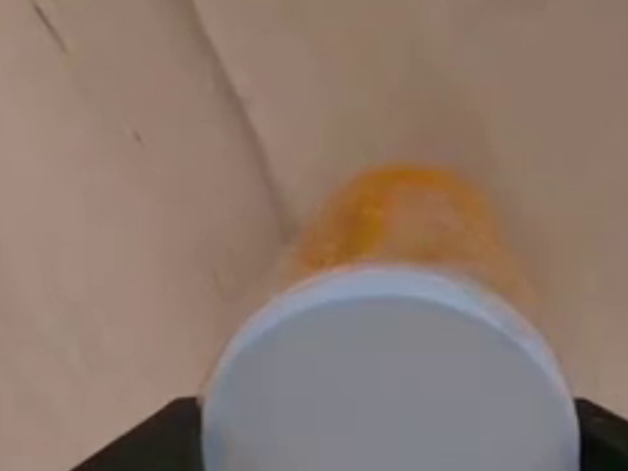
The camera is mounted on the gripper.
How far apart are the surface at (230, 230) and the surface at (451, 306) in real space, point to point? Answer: 0.101 m
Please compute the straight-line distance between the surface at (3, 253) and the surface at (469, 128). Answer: 0.109 m
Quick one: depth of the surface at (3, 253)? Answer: 0.191 m
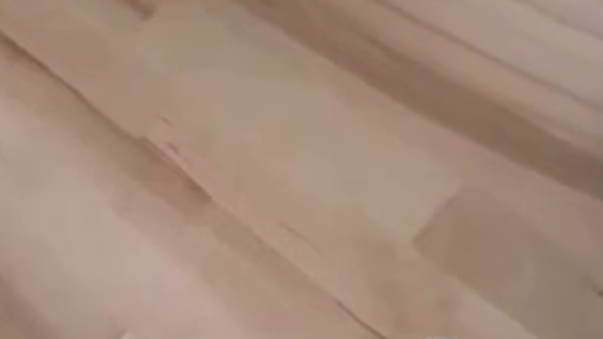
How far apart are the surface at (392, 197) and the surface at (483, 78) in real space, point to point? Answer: 0.086 m
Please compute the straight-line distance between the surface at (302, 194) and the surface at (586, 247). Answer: 0.143 m
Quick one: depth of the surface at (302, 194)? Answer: 0.419 m
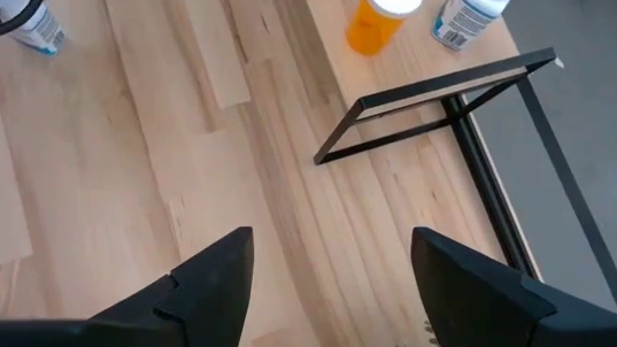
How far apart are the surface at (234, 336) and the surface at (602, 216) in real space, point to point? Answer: 1.945 m
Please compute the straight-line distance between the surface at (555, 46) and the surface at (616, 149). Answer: 0.533 m
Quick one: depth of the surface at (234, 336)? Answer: 0.086 m
